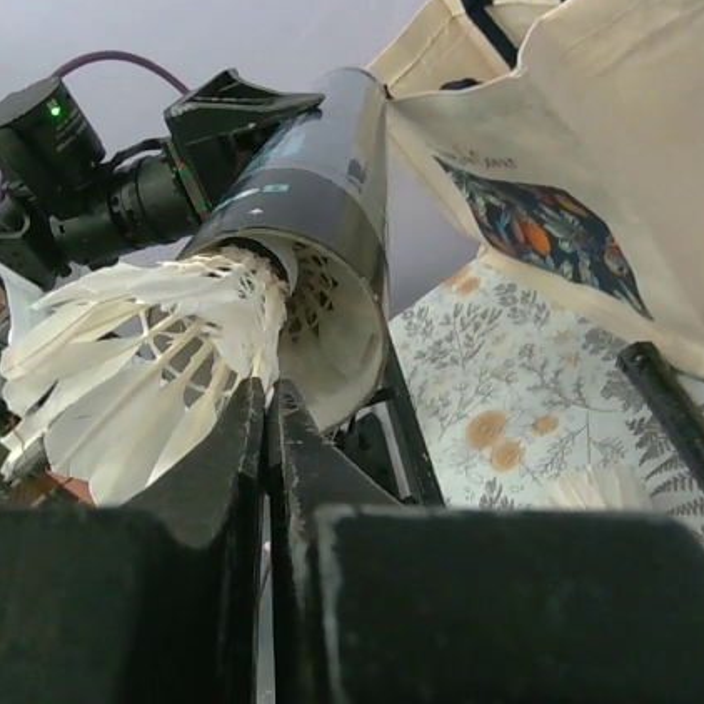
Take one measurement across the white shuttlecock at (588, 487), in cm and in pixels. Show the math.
True span ≈ 5.9 cm
Opposite edges: (548, 487), (644, 487)
Span in pixels = 644 − 548 = 96 px
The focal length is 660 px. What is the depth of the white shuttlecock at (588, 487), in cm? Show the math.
Distance from the camera = focal length × true span / span in pixels = 660 × 5.9 / 96 = 40.6 cm
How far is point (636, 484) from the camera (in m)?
0.394
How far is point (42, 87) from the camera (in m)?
0.395
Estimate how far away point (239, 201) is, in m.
0.206
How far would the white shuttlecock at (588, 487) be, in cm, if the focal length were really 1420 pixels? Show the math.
Distance from the camera = focal length × true span / span in pixels = 1420 × 5.9 / 96 = 87.3 cm
